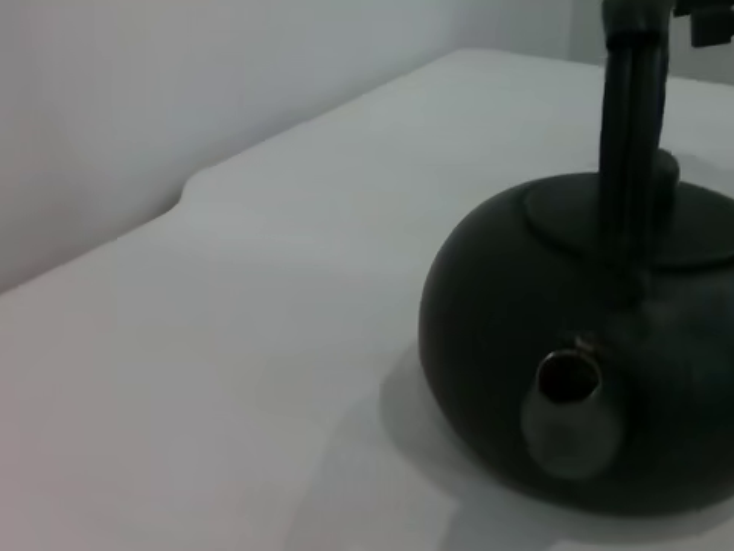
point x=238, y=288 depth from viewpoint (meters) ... 0.43
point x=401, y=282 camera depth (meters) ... 0.44
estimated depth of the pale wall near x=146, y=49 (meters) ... 0.49
